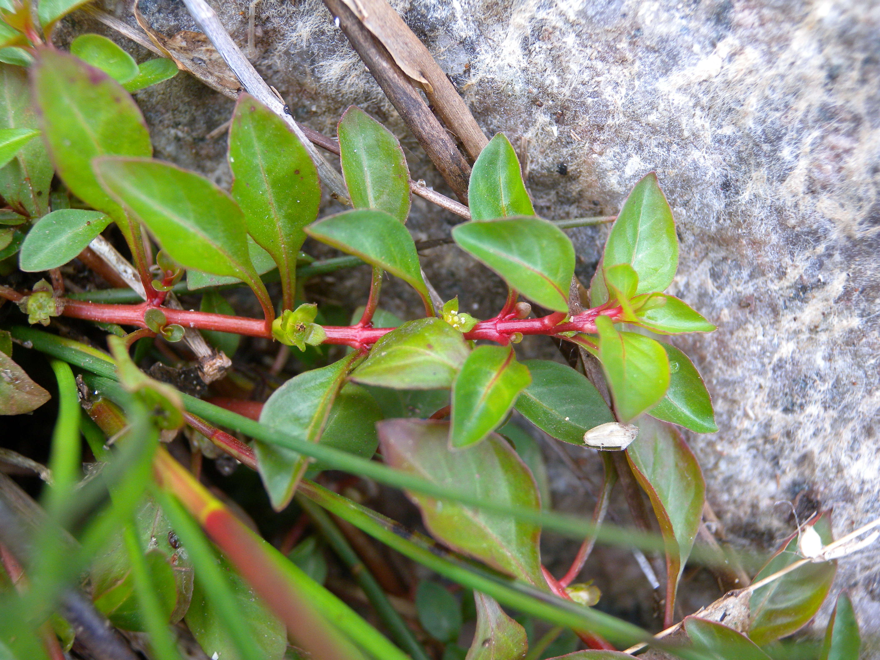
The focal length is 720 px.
[request] Does the pale dried stalk @ column 191, row 335 sit beyond the 5 in mark from the camera? Return a boolean.
[reply] False
[request] what is distance of the red plant stem @ column 334, row 331 to the camera
[reply] 2.9 in.
[request] I need to know: is the spot at column 821, row 329 over 2 in from the camera? Return a boolean.
[reply] True
